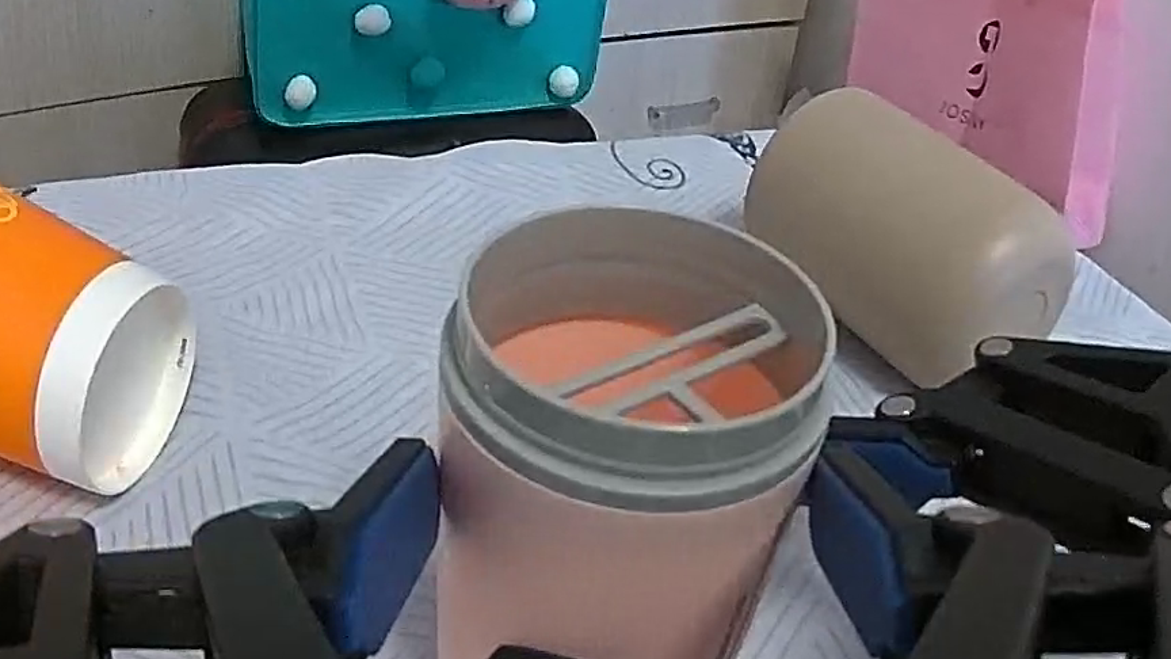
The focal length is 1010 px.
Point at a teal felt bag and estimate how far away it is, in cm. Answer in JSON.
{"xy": [358, 14], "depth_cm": 75.2}
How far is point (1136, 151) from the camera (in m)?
0.87
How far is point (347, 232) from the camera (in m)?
0.37
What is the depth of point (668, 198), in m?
0.43
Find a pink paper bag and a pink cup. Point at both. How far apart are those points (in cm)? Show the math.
Pink paper bag: pixel (991, 38), depth ≈ 94.5 cm
Pink cup: pixel (629, 362), depth ≈ 15.3 cm
Difference across the image ≈ 42.7 cm
Depth difference = 94.5 - 15.3 = 79.2 cm
Distance = √(difference across the image² + depth difference²) = √(42.7² + 79.2²) = 90.0 cm
